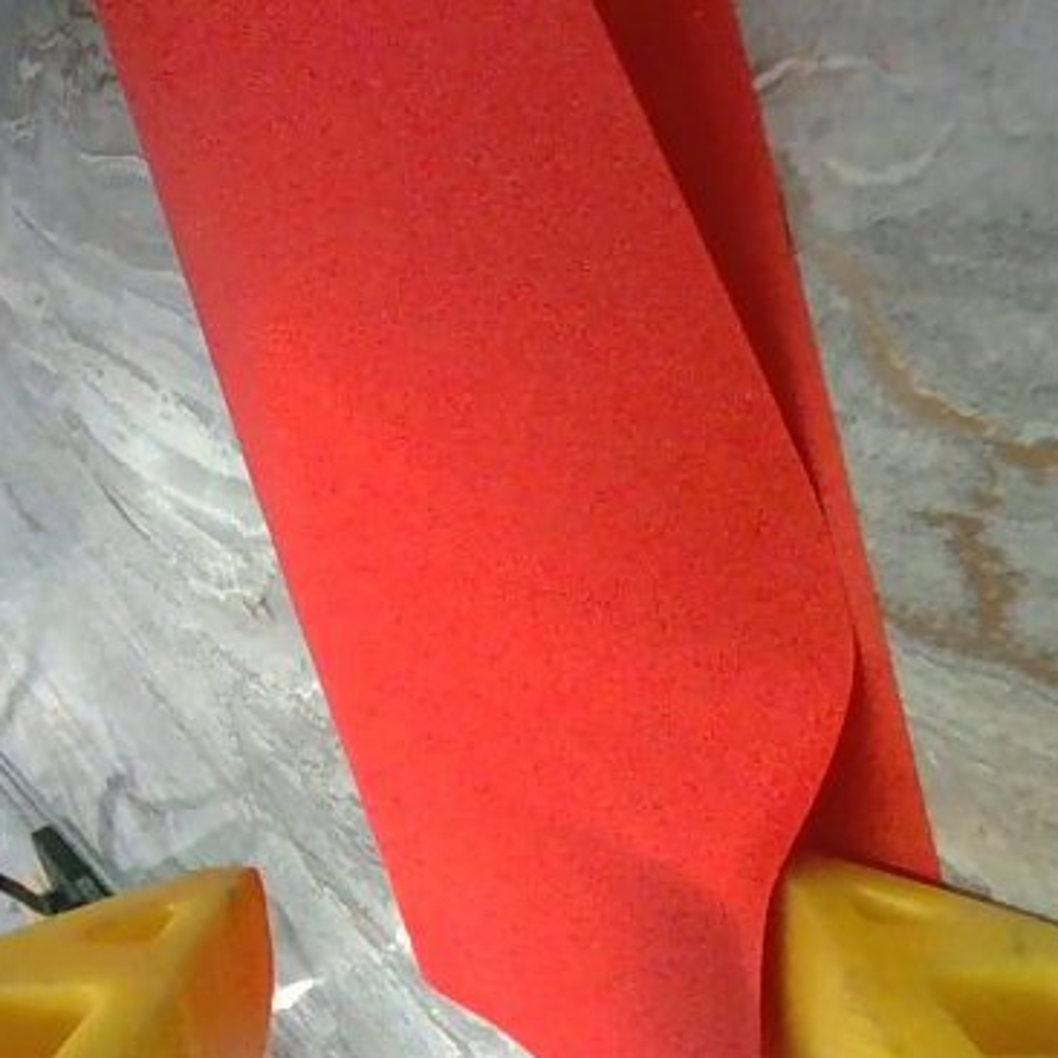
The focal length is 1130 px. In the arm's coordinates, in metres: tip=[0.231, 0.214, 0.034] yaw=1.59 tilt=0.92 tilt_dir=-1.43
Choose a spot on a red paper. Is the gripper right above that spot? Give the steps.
Red paper: pixel (423, 24)
Going straight down, the gripper lands at: (675, 807)
Offset right in the picture ≈ -0.032 m
Offset up in the picture ≈ 0.064 m
Picture right, in the arm's axes = (cos(yaw), sin(yaw)) = (cos(1.59), sin(1.59)) = (-0.019, 1.000)
Picture up, in the arm's axes = (-sin(yaw), cos(yaw)) = (-1.000, -0.019)
Move = offset right * picture right + offset up * picture up = -0.032 * (-0.019, 1.000) + 0.064 * (-1.000, -0.019) = (-0.063, -0.033) m
New position = tip + move = (0.231, 0.214) + (-0.063, -0.033) = (0.168, 0.181) m
Length of the move = sqrt((-0.063)^2 + (-0.033)^2) = 0.071 m
Lined up (within 0.02 m)? 0.071 >= 0.02, so no
